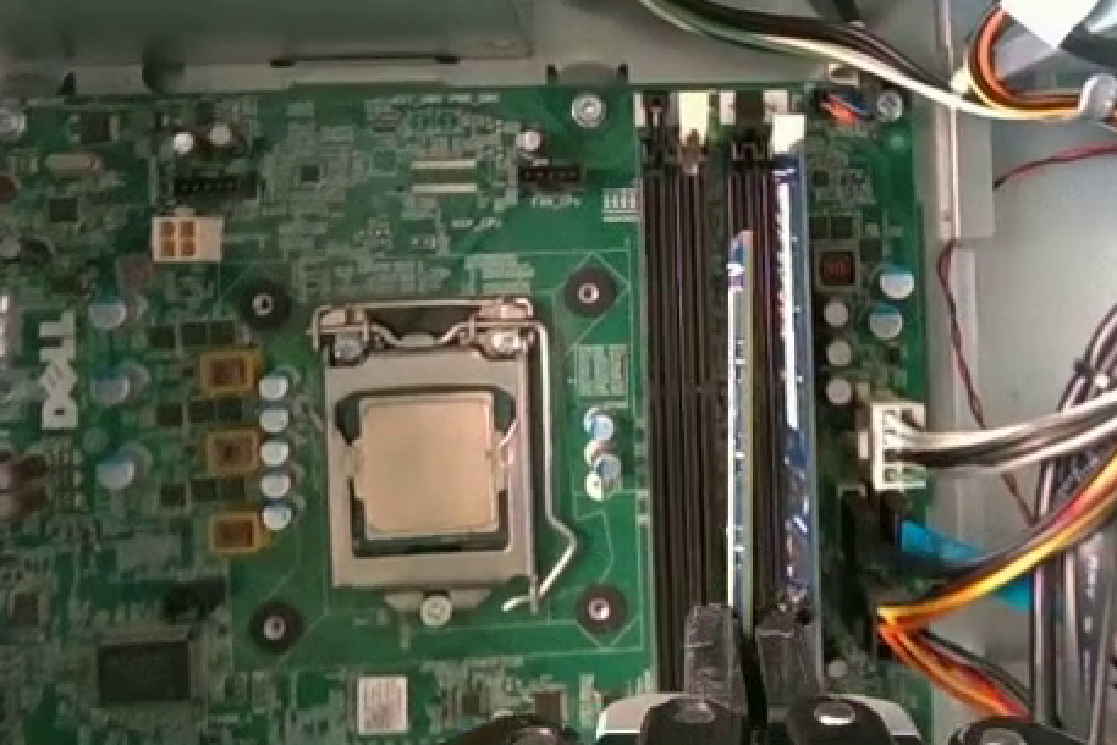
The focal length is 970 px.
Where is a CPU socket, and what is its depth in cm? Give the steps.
Location: (436, 387)
Opposite edges: (429, 300), (440, 588)
Size in pixels = sqrt((440 - 429)**2 + (588 - 300)**2) = 288 px
True size ~ 6.7 cm
Distance = focal length * true size / size in pixels = 970 * 6.7 / 288 = 22.6 cm
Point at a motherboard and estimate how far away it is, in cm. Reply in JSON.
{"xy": [284, 448], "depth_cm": 21.7}
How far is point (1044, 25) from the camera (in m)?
0.177
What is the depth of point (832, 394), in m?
0.224
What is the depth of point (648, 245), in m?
0.229
